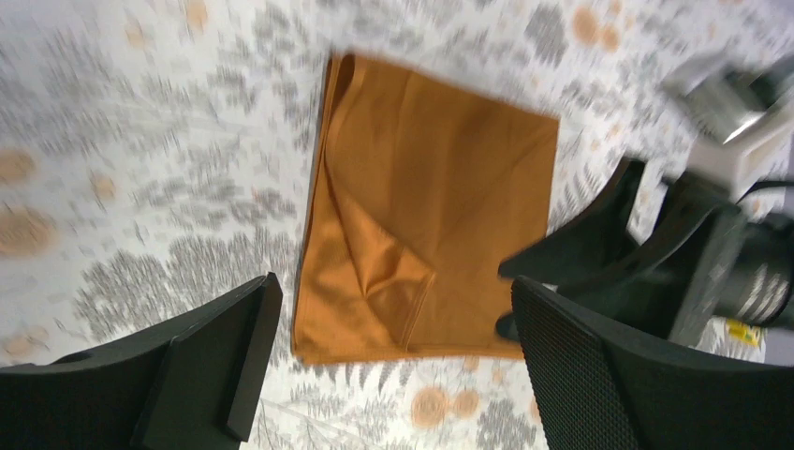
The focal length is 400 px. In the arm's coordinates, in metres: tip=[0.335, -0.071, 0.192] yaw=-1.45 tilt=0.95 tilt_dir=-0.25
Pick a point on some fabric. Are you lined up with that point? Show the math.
Fabric: at (425, 206)
Spot straight below the gripper: (291, 252)
Gap right in the picture ≈ 0.114 m
Gap up in the picture ≈ 0.037 m
Picture right, in the arm's axes = (cos(yaw), sin(yaw)) = (cos(-1.45), sin(-1.45)) = (0.121, -0.993)
Picture up, in the arm's axes = (-sin(yaw), cos(yaw)) = (0.993, 0.121)
Move = gap right × picture right + gap up × picture up = 0.114 × (0.121, -0.993) + 0.037 × (0.993, 0.121) = (0.051, -0.109) m
Goal = tip + move = (0.335, -0.071) + (0.051, -0.109) = (0.386, -0.180) m
Distance to move = √(0.051² + (-0.109)²) = 0.120 m
Lined up (within 0.02 m)? 0.120 ≥ 0.02, so no
